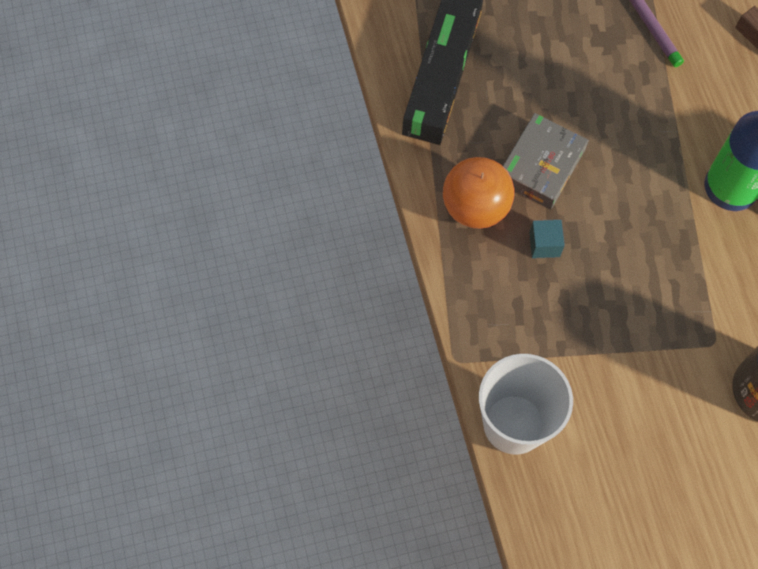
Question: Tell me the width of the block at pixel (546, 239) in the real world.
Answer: 0.04 m

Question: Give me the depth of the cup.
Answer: 1.30 m

